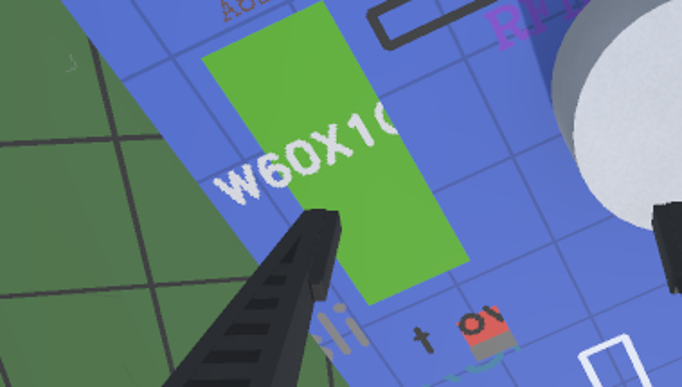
| depth margin the spot at column 492, row 296 over the spot at column 475, row 24 | 1.3 inches |
| closer one (the spot at column 337, row 0, the spot at column 6, row 206) | the spot at column 337, row 0 |
| the spot at column 596, row 51 distance from lens | 5.4 inches |
| the spot at column 6, row 206 → the spot at column 475, row 24 length | 4.0 inches |
| the spot at column 337, row 0 distance from the spot at column 492, row 296 | 3.0 inches |
